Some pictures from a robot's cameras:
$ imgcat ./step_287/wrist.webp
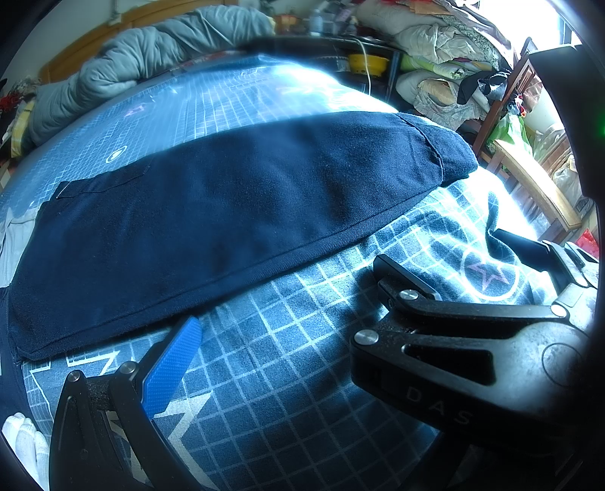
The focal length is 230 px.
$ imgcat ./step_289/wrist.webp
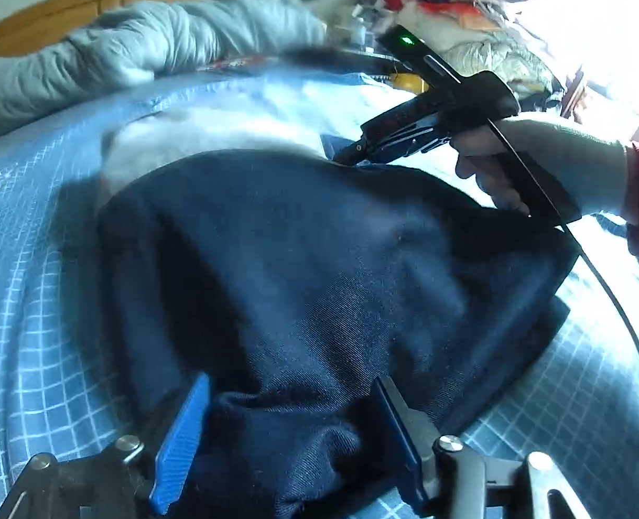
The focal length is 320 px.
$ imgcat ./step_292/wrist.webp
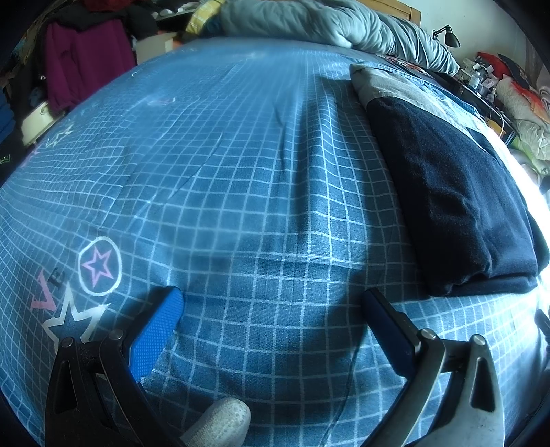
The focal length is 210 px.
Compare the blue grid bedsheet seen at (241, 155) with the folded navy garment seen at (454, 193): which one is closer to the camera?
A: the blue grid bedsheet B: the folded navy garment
B: the folded navy garment
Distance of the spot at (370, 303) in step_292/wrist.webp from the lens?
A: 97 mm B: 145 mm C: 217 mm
A: 97 mm
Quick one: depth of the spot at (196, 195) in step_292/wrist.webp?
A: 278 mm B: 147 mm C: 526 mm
B: 147 mm
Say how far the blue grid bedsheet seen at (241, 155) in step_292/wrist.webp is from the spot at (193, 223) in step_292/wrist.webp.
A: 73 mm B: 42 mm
A: 73 mm
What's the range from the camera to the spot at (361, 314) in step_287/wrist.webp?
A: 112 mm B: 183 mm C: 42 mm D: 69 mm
A: 112 mm
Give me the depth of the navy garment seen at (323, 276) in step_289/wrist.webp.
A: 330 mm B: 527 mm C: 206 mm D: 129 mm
D: 129 mm
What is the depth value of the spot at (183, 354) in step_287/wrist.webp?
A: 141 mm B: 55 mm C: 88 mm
C: 88 mm
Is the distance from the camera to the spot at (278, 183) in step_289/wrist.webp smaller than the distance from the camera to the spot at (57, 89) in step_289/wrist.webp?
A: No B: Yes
B: Yes
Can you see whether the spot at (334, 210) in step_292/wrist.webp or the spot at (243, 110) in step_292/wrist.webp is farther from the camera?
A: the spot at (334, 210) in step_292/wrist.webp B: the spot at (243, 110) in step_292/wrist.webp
B: the spot at (243, 110) in step_292/wrist.webp
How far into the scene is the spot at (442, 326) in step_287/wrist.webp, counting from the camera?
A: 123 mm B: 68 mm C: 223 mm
B: 68 mm
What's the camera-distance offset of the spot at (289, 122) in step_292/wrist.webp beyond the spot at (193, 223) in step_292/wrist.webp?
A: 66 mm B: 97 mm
A: 66 mm
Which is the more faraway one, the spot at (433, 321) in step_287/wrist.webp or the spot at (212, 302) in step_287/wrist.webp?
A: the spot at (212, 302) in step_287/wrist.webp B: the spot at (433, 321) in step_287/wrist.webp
A: the spot at (212, 302) in step_287/wrist.webp
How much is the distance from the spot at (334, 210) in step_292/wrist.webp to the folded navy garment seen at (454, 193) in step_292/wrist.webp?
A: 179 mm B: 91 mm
B: 91 mm
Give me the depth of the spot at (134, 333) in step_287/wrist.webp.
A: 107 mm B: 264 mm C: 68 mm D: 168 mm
A: 107 mm
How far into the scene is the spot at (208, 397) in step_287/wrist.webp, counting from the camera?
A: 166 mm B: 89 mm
B: 89 mm
